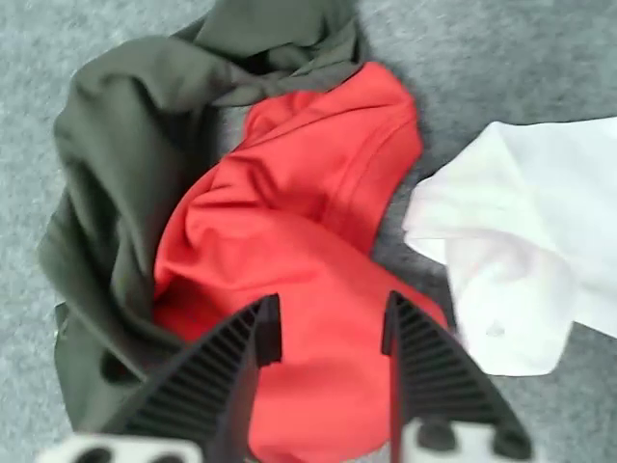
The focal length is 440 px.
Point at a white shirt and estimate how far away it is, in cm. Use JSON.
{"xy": [521, 241], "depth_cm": 19.5}
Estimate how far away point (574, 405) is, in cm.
21.2
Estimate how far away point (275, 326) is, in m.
0.121
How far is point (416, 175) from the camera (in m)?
0.210
